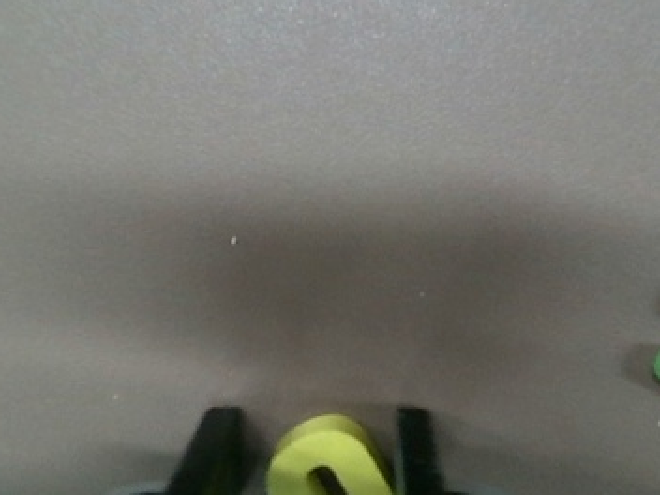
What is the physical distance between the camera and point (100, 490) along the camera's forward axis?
163mm

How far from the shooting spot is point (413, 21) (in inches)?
5.46

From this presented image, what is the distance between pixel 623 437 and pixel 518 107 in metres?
0.07

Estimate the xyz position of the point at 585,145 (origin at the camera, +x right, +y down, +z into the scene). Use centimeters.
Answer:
(5.2, -2.1, 14.3)

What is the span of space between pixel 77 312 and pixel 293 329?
45 millimetres

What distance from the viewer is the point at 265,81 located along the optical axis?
142 mm

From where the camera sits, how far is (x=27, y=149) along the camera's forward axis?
0.483 ft

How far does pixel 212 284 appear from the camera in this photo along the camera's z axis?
15.2 centimetres

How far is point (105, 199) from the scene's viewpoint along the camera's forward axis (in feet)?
0.49

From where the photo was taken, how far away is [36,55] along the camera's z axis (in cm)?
14.3

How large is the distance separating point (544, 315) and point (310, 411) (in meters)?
0.05

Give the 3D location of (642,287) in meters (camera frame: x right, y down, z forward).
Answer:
(0.065, 0.008, 0.149)

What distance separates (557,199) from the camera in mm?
146

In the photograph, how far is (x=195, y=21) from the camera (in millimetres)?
140

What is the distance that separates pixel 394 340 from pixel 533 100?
2.23 inches

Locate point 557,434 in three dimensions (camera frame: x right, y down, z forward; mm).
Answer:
(49, 39, 157)

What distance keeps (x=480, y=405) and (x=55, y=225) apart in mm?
96

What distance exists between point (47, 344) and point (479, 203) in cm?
9.4
